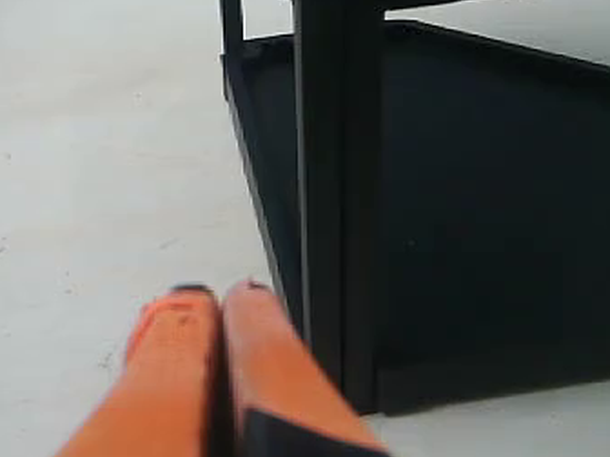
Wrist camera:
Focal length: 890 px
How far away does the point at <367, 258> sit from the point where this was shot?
28.5 cm
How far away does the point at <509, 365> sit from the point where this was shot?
33.5 cm
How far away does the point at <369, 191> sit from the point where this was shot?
26.7 cm
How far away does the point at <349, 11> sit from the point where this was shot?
22.7 cm
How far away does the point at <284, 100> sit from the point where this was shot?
46.2 cm
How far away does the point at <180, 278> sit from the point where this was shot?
40.5 cm
